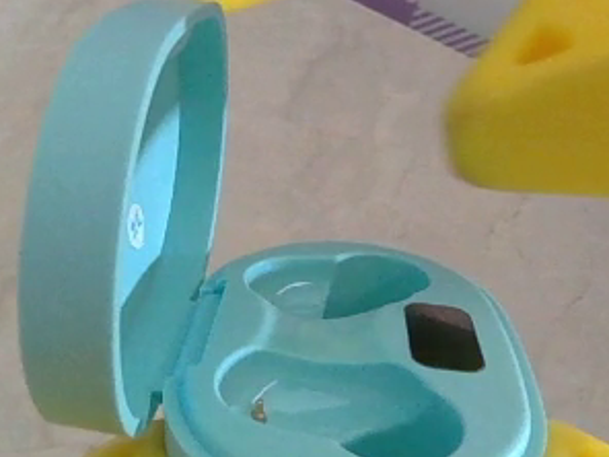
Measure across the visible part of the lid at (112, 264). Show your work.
Real span ≈ 4.0 cm
Edges: (89, 427), (150, 3)
Span in pixels = sqrt((150 - 89)^2 + (427 - 3)^2) = 428 px
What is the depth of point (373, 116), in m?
0.582
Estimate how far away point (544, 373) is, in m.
0.433
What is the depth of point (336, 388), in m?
0.086
